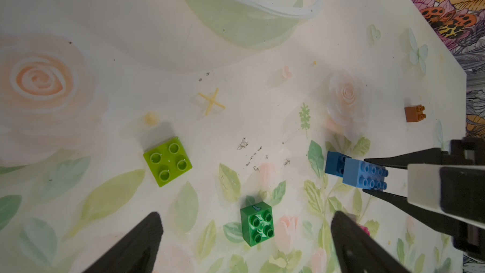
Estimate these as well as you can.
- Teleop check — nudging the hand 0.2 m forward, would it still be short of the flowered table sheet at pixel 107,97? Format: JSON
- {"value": false}
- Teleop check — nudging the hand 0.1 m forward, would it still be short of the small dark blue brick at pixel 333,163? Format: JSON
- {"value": true}
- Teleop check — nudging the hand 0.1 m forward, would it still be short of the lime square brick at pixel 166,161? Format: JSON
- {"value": false}
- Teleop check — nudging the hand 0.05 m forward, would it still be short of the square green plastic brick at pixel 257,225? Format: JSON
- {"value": true}
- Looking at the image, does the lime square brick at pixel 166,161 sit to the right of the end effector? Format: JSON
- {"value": false}
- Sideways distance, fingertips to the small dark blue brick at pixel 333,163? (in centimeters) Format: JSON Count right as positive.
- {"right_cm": 12.8}
